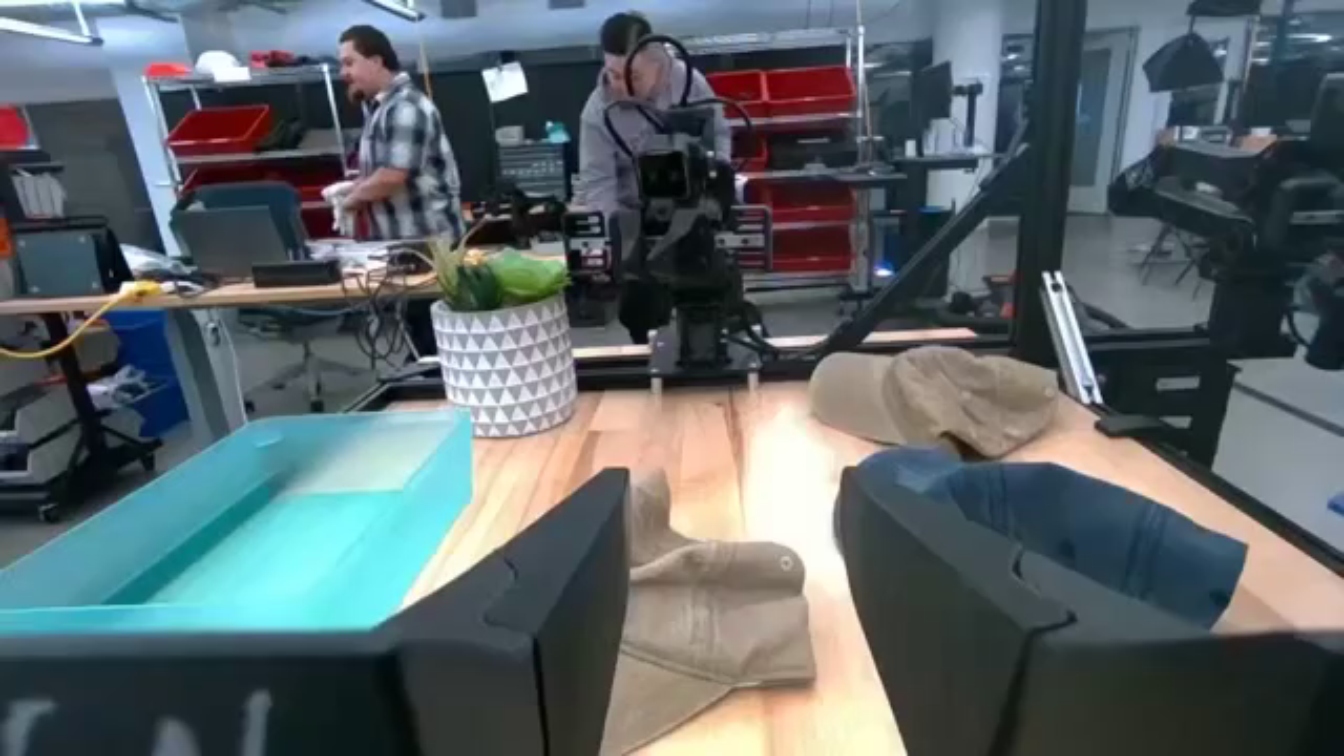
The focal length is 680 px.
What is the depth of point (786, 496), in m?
0.511
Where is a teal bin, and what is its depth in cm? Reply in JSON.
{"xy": [278, 538], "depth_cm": 48.7}
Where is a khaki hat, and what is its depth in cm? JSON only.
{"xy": [920, 397], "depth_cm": 55.8}
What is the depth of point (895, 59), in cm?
406.0
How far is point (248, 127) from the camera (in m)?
4.054
